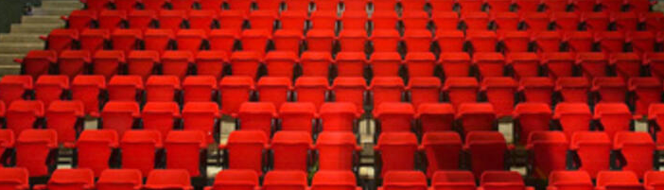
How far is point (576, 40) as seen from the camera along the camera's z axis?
19.6 feet

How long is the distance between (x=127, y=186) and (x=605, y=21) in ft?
14.3

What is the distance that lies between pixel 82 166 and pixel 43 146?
0.85 feet

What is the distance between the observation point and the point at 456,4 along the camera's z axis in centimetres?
712

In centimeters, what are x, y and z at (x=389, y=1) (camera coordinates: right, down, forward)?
(54, -87, 709)

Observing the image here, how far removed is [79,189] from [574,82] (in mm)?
3248

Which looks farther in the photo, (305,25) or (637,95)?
(305,25)

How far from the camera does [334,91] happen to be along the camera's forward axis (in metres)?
5.23

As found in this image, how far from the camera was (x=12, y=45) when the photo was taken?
6462 millimetres

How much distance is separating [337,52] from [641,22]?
8.74ft

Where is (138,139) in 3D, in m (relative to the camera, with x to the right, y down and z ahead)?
(-1.09, 0.25, 4.37)

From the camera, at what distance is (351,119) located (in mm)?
4721

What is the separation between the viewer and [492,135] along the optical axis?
14.3ft

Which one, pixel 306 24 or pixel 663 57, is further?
pixel 306 24

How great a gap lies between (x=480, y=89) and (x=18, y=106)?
302cm

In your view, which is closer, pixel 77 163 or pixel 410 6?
pixel 77 163

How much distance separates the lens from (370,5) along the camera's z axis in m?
7.26

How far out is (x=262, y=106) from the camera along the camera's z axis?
483 centimetres

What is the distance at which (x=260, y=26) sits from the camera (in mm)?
6541

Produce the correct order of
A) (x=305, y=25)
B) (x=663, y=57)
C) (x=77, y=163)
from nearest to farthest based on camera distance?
1. (x=77, y=163)
2. (x=663, y=57)
3. (x=305, y=25)

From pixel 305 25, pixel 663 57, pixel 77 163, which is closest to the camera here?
pixel 77 163

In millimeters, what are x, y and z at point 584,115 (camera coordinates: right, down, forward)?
(1558, 128, 4652)

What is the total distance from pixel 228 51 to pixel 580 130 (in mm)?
2773
